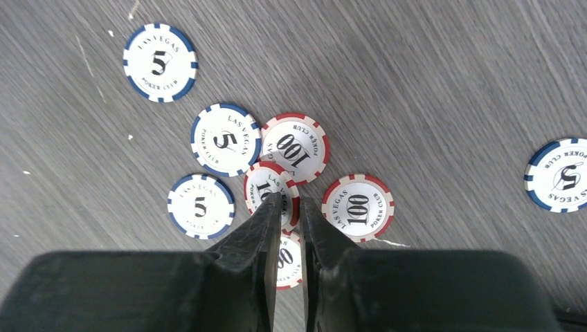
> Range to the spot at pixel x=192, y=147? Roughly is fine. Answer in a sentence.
I'd estimate 17 cm.
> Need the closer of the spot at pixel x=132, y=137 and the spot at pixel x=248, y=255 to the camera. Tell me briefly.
The spot at pixel x=248, y=255, it seems.
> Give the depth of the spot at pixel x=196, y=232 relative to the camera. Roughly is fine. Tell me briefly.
Around 18 cm.
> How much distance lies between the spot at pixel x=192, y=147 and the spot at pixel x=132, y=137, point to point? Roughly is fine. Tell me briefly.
Approximately 4 cm.
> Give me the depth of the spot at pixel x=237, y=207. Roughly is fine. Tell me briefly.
18 cm or so.
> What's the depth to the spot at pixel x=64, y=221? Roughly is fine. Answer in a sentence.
The spot at pixel x=64, y=221 sits about 19 cm away.
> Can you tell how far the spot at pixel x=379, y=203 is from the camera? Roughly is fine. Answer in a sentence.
Its depth is about 17 cm.
